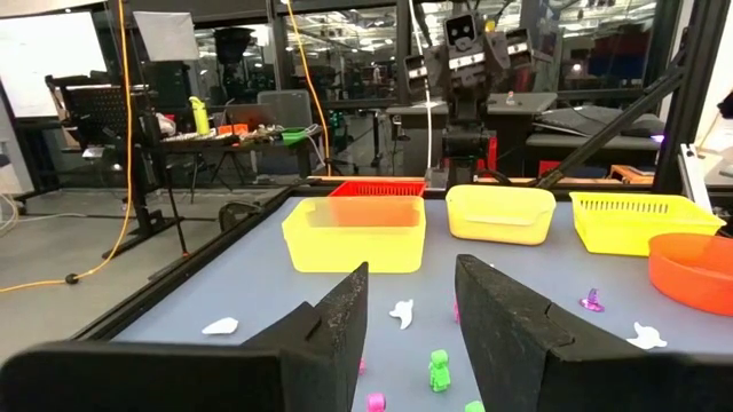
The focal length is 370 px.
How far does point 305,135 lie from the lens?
86.20 inches

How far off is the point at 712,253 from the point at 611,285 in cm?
13.2

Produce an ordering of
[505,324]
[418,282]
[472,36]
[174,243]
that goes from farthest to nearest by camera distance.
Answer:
[174,243]
[472,36]
[418,282]
[505,324]

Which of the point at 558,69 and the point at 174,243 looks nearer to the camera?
the point at 174,243

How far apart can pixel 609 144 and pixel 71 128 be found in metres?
2.685

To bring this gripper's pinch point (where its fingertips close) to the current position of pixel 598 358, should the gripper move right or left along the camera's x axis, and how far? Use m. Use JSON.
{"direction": "right", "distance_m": 0.021}

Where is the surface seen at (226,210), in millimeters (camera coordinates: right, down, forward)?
(-262, 0, 675)

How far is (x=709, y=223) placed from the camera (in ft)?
1.461

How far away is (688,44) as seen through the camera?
22.67 inches

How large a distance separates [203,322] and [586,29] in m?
3.707

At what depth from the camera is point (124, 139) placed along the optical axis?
2100mm

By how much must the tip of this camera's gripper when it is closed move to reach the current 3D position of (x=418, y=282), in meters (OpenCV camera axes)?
(0.050, 0.070, 0.346)

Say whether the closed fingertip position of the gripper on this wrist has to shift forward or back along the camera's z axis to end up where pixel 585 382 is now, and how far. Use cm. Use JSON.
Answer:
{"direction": "back", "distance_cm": 5.9}

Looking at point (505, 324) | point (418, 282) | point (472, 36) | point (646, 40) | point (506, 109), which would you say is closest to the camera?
point (505, 324)

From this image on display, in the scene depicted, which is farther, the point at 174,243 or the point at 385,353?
the point at 174,243

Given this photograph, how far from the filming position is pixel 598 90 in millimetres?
3167

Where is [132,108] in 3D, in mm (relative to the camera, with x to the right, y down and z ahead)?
(-1300, -557, 2010)

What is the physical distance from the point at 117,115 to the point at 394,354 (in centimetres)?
233.7

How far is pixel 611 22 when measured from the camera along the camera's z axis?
300.2 centimetres

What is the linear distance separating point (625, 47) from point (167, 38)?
145.67 inches

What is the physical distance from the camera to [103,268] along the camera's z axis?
7.695ft

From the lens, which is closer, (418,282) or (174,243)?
(418,282)

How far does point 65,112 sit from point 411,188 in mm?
2453

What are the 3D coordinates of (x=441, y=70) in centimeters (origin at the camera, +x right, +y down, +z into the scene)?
(10.2, -19.8, 52.5)

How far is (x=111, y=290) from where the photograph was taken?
2.078 metres

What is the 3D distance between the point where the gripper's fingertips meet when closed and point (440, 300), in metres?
0.324

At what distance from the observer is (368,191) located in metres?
0.697
